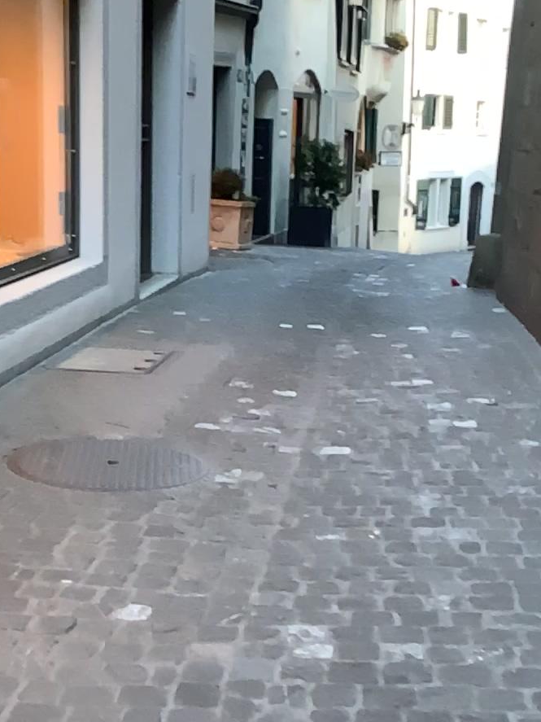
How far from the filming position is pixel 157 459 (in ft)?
15.0

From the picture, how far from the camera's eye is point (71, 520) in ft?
12.7

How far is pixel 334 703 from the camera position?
8.86 ft

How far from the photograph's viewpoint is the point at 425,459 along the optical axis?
461 centimetres

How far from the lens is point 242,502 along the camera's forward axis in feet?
13.5

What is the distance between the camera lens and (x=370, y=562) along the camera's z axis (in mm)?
3557
